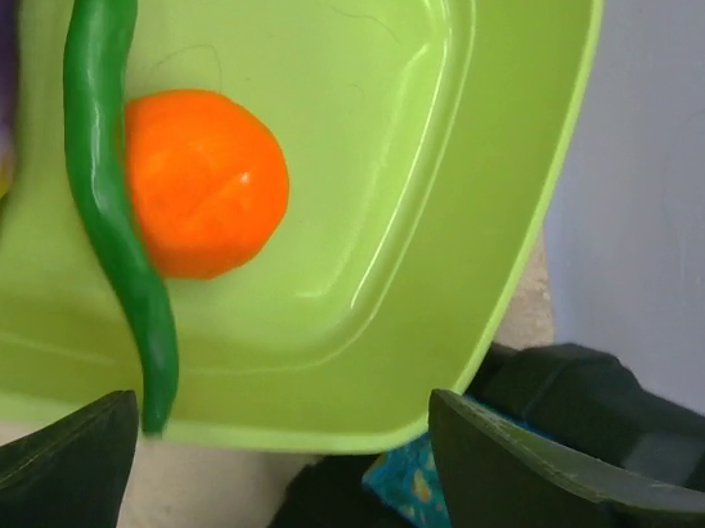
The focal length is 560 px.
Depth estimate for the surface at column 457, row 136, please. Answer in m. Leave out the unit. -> 0.327
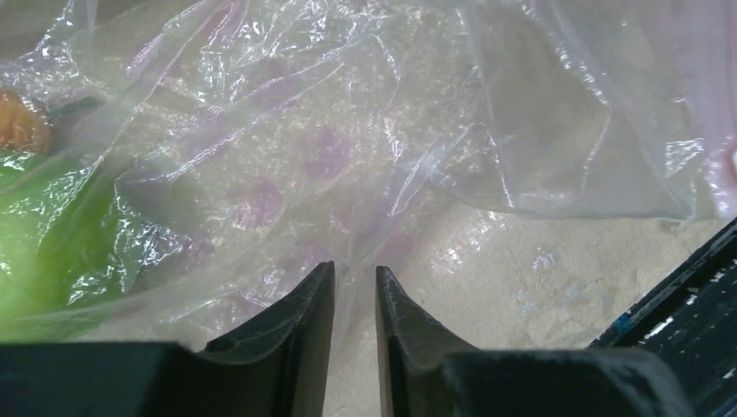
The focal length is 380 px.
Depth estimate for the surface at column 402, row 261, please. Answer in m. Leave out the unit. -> 0.192
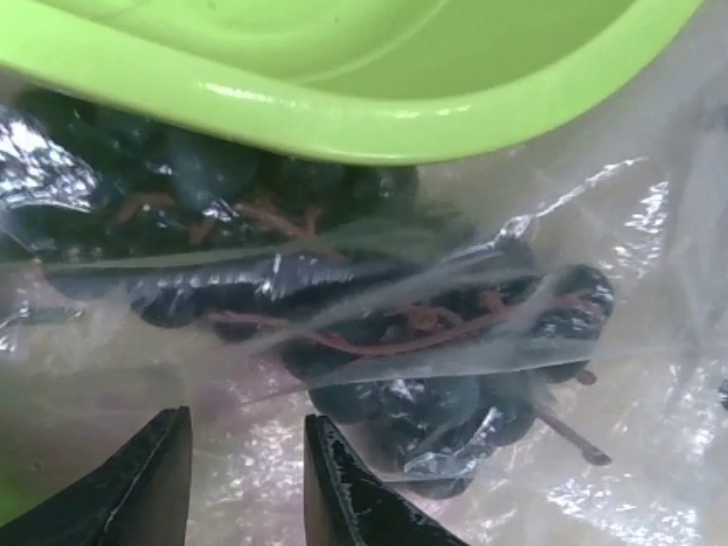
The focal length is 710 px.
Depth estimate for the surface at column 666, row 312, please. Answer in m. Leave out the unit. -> 0.208
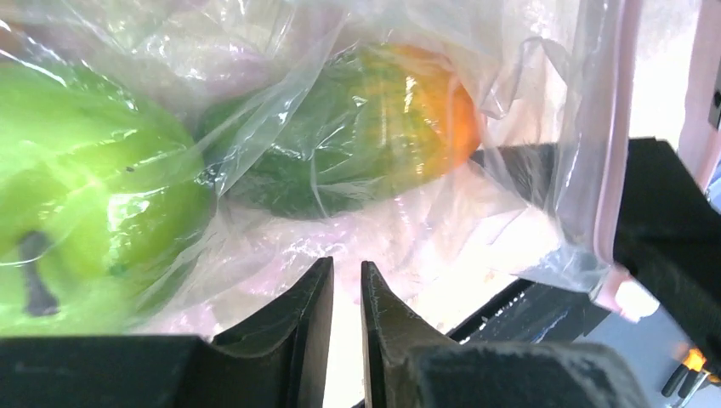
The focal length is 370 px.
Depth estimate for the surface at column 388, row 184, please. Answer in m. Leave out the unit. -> 0.176
